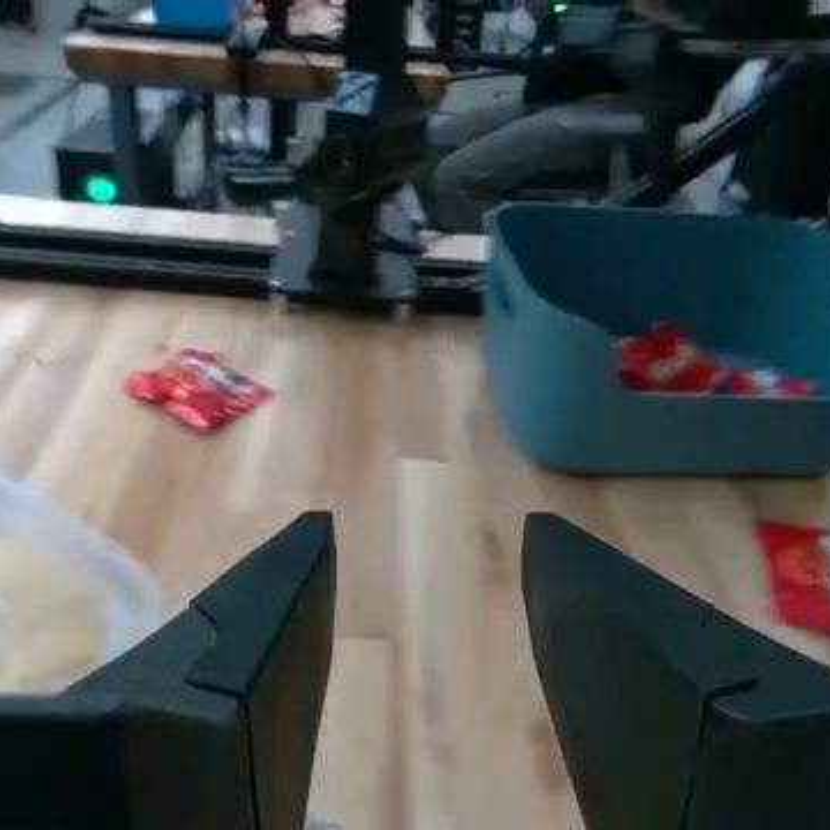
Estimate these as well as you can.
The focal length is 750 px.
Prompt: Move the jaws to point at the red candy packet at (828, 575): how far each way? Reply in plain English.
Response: 250 mm to the right and 170 mm down.

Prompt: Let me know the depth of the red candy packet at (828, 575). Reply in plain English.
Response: Depth: 421 mm.

